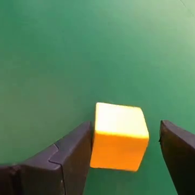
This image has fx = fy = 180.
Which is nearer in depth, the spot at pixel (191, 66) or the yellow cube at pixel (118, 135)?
the yellow cube at pixel (118, 135)
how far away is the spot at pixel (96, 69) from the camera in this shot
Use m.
0.121m
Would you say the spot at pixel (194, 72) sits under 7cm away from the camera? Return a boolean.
false
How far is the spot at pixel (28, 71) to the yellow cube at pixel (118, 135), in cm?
7.3cm
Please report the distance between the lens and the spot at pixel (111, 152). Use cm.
9.3cm
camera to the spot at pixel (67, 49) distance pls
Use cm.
12.3cm
